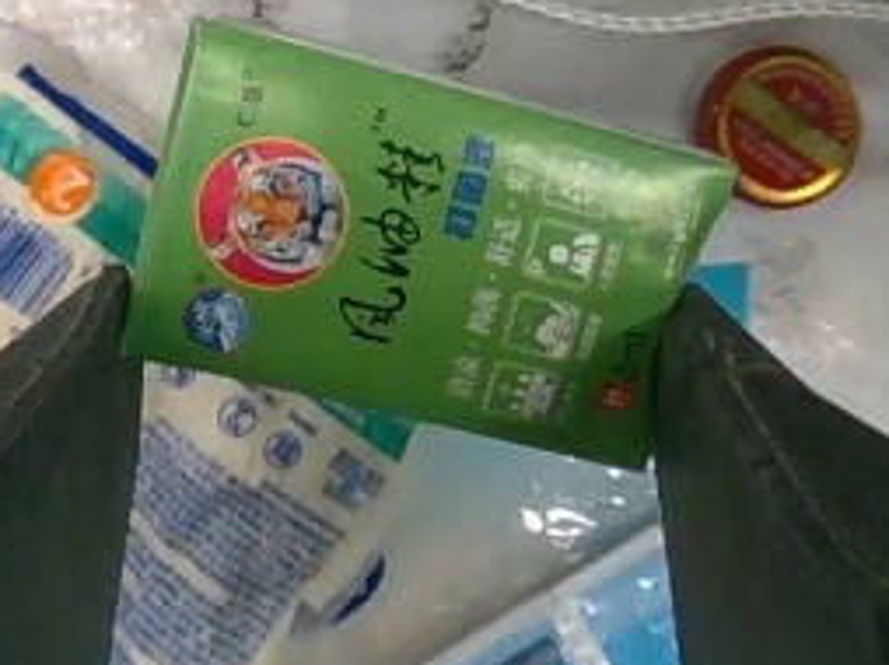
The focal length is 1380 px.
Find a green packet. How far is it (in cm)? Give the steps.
Position in the image: (379, 236)
Endpoints: (383, 406), (467, 87)
Apparent size = √((467 − 383)² + (406 − 87)²) = 330 px
Real size ≈ 3.3 cm
Distance from the camera = focal length × real size ÷ apparent size = 1380 × 3.3 ÷ 330 = 13.8 cm
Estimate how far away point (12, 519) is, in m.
0.092
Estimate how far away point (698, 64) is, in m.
0.222
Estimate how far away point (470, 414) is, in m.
0.138
